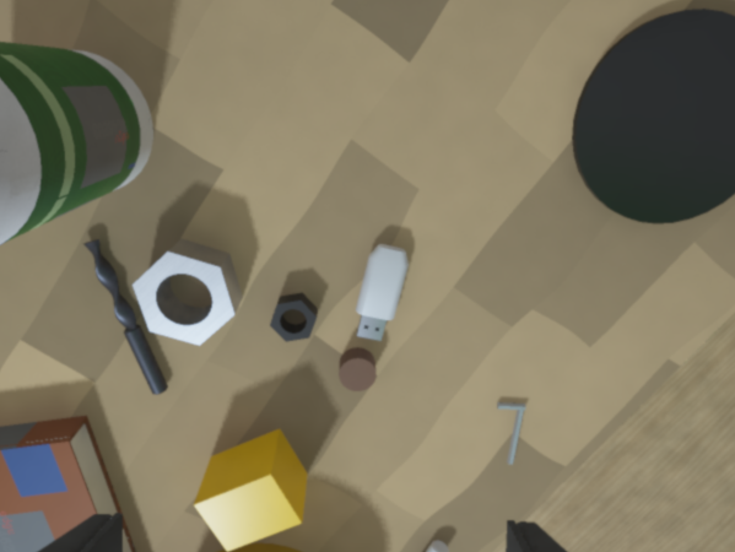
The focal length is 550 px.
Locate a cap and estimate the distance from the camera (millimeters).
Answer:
(357, 369), 258 millimeters

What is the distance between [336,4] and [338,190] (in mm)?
74

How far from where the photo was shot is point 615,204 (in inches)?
9.56

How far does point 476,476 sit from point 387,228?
5.82 inches

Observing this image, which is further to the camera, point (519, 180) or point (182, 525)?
point (182, 525)

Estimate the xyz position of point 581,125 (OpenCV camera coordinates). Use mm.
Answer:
(90, -63, 231)

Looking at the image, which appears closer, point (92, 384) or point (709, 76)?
point (709, 76)

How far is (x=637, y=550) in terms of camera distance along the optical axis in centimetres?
125.9

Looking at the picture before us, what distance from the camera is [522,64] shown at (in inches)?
8.88

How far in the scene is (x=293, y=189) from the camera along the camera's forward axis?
0.240m

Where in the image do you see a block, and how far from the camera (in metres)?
(253, 491), 0.251 metres

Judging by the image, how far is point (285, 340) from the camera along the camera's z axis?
0.830 ft

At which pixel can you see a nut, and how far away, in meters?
(293, 329), 0.256 meters

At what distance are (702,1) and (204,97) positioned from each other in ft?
0.672

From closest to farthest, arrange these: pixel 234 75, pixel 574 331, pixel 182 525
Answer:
pixel 234 75 → pixel 574 331 → pixel 182 525

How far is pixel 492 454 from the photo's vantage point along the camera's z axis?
29.1cm

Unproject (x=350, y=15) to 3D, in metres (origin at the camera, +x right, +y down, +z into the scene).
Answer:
(-0.007, -0.104, 0.217)

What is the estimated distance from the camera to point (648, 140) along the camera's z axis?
0.768ft

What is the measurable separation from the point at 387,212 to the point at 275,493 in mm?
139

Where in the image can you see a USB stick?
(380, 290)

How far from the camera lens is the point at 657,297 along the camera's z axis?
0.263m

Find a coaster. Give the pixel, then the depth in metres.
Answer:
(670, 118), 0.231 metres

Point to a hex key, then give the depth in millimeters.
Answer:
(515,428), 283 millimeters
